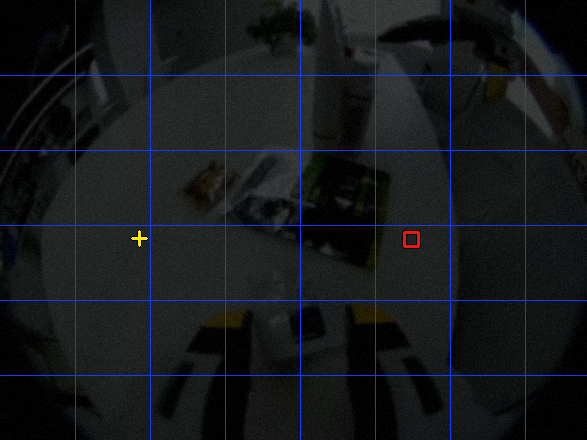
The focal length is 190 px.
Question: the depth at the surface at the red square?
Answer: 6.4 inches.

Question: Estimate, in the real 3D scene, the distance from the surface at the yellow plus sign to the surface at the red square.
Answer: 11.6 inches.

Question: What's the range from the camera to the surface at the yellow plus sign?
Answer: 6.7 inches.

